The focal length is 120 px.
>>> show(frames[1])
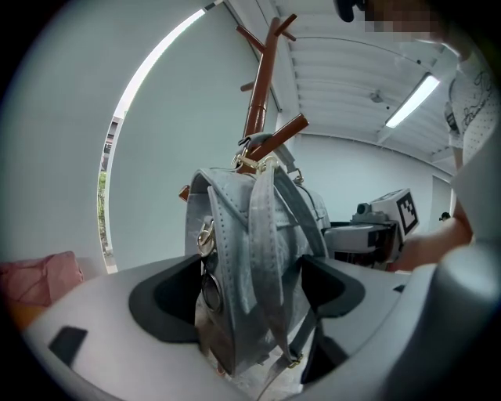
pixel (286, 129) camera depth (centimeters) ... 13.4
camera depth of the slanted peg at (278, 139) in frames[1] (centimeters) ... 15.0
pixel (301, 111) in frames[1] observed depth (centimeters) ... 201.3
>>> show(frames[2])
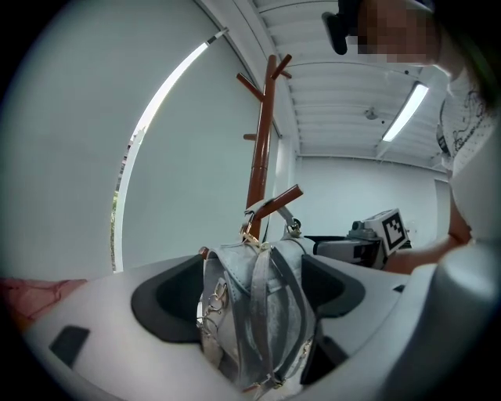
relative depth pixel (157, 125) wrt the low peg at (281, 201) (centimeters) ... 20.4
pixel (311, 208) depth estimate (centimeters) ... 244.3
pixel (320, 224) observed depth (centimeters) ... 230.1
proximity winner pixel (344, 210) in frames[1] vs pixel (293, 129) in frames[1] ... pixel (293, 129) in frames[1]
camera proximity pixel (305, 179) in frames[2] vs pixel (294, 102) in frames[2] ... pixel (294, 102) in frames[2]
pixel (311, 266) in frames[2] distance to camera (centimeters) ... 6.4
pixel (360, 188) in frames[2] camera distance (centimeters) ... 203.6
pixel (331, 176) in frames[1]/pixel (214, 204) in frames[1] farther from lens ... pixel (331, 176) in frames[1]
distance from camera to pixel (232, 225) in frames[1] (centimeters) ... 9.0
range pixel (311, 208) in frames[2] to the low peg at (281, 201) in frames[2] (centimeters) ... 262.0
